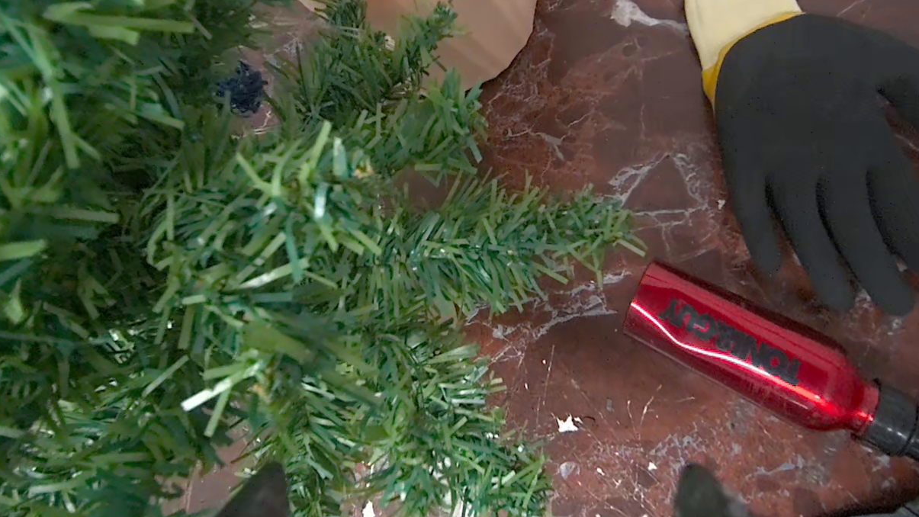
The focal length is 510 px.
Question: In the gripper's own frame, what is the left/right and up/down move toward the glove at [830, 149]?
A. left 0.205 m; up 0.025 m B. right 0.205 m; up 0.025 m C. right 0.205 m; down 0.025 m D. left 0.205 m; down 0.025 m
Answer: C

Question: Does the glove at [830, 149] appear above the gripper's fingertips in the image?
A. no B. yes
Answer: B

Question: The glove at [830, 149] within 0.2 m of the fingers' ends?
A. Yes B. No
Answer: B

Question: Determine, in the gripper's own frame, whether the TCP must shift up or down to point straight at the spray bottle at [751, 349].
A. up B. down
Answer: B

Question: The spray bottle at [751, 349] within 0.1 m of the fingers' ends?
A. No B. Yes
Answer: A

